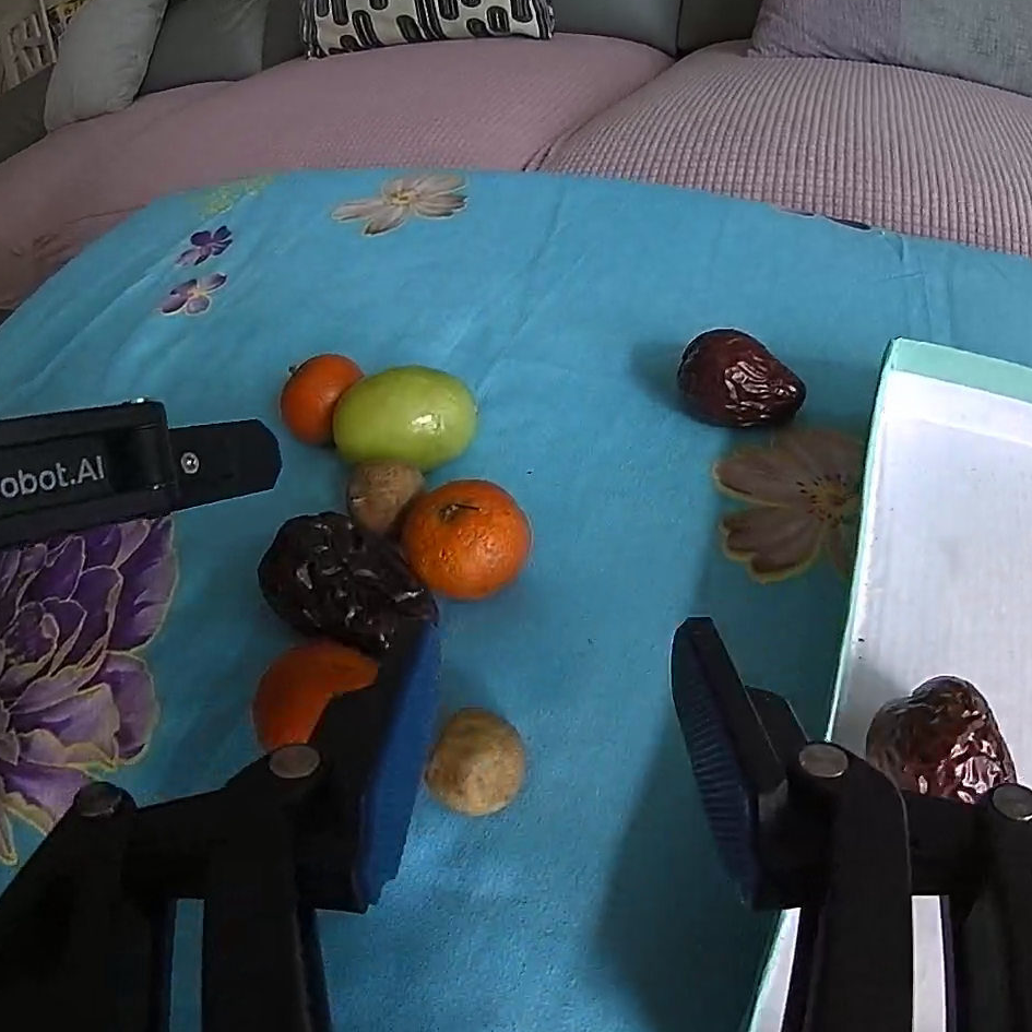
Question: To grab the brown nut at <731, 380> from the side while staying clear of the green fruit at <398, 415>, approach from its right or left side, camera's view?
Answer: Right

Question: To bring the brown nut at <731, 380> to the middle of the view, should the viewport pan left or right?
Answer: Right

